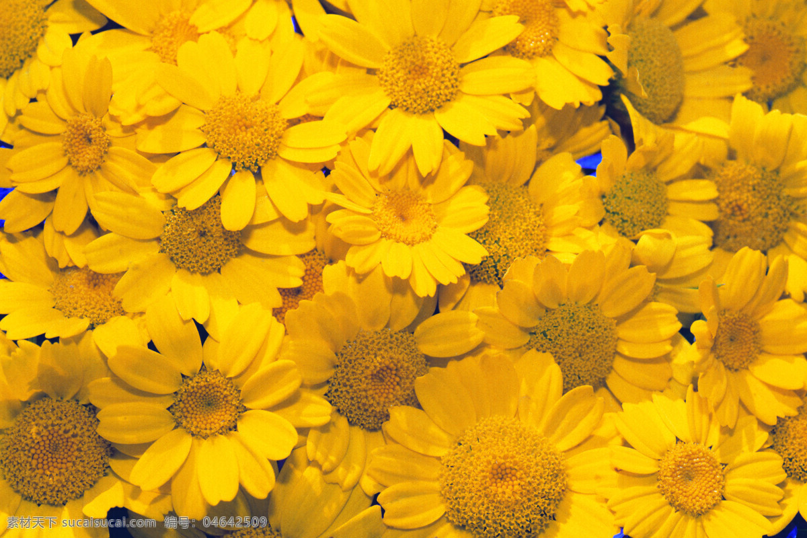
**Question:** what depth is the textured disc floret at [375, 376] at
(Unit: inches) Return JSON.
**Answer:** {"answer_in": 6.7}

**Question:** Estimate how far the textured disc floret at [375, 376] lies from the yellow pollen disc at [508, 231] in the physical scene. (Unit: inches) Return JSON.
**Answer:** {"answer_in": 1.2}

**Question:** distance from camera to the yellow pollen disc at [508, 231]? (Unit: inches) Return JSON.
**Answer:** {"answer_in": 6.9}

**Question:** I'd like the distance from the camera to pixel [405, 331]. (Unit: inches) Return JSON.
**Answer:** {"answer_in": 6.8}

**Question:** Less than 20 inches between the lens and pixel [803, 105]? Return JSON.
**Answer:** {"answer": true}

